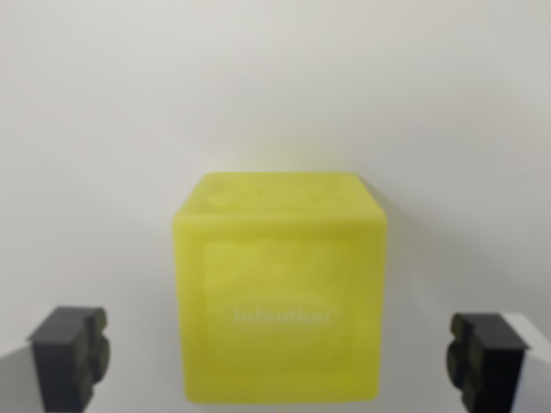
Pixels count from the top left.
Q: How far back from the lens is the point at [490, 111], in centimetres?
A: ~15.4 cm
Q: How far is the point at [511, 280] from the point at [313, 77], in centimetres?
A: ~11.0 cm
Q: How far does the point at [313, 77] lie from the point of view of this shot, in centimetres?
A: ~15.0 cm
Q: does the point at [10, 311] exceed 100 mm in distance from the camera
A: yep
